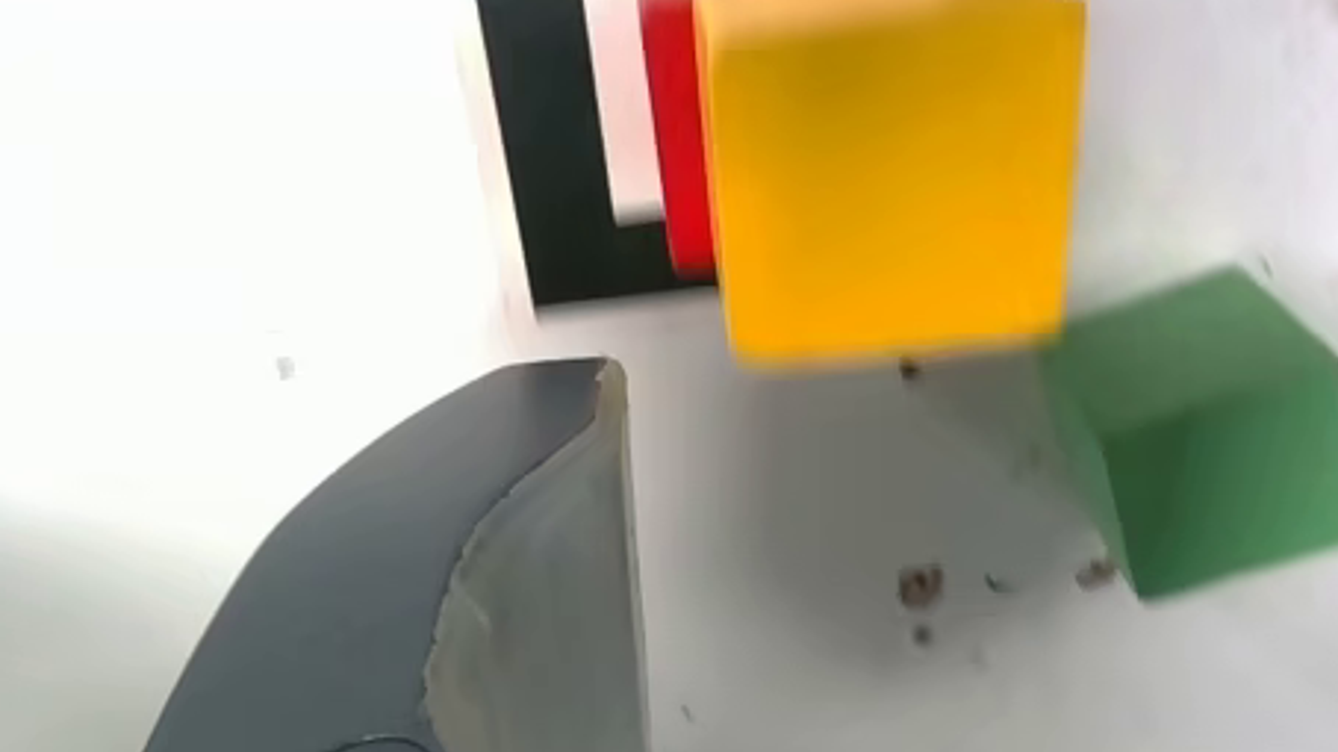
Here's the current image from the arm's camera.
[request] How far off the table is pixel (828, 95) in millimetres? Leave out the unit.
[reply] 84
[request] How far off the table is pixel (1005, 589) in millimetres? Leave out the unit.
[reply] 0
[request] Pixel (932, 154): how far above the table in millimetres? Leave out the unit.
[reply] 84
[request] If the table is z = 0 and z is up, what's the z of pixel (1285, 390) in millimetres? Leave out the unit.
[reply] 42
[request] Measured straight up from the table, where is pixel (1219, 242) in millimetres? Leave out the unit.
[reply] 0
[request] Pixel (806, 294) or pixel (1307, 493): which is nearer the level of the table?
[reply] pixel (1307, 493)
